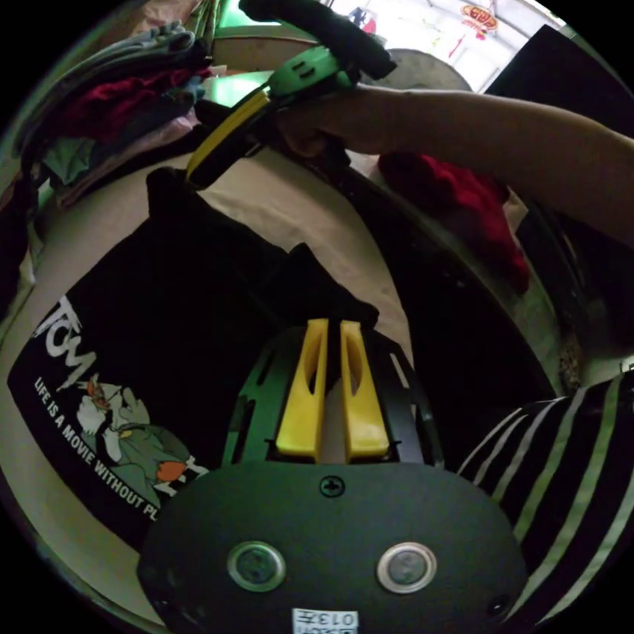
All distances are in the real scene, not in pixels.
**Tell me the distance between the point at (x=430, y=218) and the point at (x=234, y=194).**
About 33 centimetres

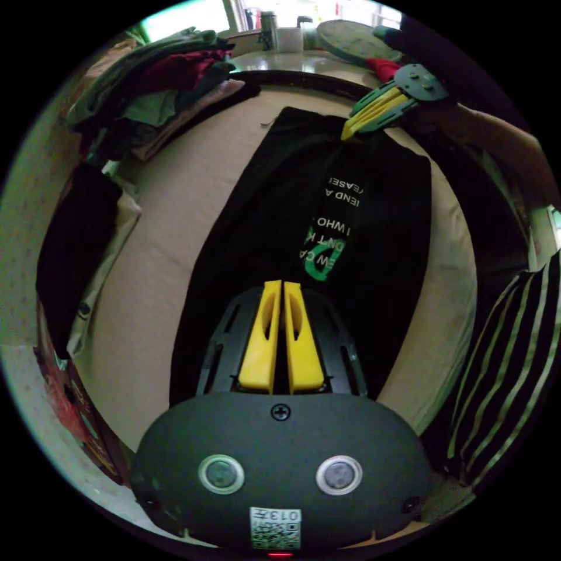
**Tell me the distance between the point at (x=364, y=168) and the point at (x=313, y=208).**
About 13 centimetres

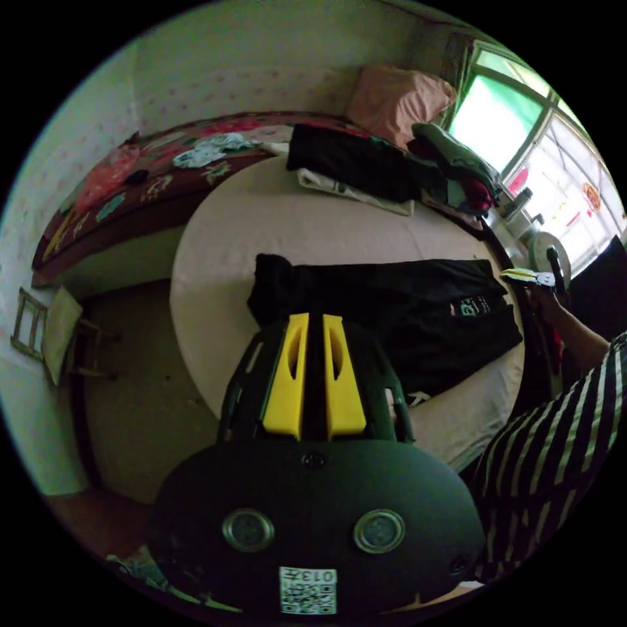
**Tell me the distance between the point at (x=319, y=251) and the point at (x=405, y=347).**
About 26 centimetres

